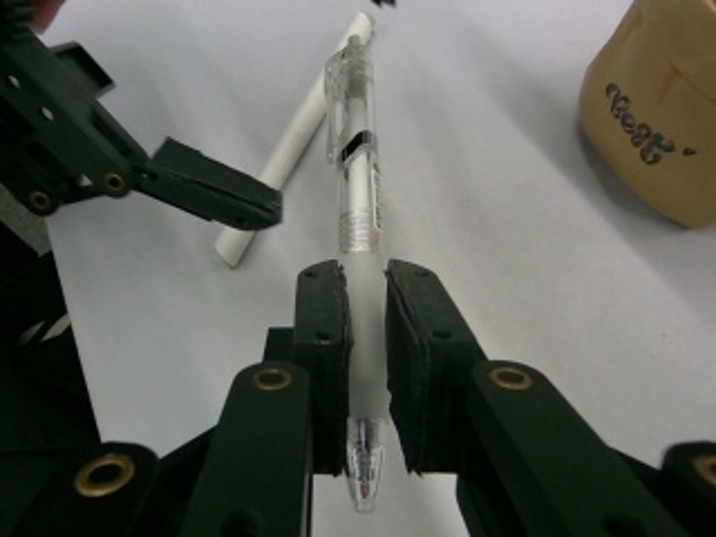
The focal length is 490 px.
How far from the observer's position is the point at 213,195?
0.135 meters

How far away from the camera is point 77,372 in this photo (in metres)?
0.276

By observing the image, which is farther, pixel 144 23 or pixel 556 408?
pixel 144 23

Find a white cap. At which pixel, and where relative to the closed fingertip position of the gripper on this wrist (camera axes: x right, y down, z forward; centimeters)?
(289,144), offset (-3.1, -6.3, 10.6)

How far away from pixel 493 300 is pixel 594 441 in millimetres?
134

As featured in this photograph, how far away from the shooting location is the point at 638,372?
0.567 feet

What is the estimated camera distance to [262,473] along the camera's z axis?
5.1 centimetres

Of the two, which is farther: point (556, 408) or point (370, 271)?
point (370, 271)

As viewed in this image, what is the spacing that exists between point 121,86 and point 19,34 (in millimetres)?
157

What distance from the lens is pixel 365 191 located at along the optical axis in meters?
0.108

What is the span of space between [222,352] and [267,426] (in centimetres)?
14.7

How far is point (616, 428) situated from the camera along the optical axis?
16.7cm

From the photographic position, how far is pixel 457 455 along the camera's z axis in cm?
7.6

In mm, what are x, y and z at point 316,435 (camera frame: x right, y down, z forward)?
(-6, 25, 74)

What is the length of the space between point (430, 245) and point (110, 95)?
0.202 m

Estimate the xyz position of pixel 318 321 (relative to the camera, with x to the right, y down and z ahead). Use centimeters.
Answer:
(-0.7, 0.9, 8.0)

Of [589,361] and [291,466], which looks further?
[589,361]

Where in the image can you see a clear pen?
(354,191)

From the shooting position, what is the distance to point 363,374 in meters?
0.088
